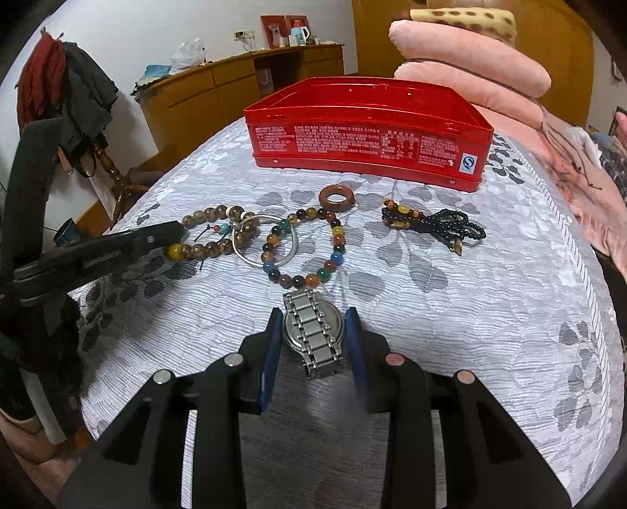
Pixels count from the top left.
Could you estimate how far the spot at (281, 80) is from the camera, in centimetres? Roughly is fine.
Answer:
about 178 cm
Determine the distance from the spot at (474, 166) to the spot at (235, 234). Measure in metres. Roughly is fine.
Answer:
about 0.21 m
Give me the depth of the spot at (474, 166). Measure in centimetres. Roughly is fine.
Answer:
about 17 cm
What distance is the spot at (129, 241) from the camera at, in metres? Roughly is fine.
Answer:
about 0.11 m
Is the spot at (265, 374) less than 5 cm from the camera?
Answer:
no
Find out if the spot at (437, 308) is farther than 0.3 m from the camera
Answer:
no
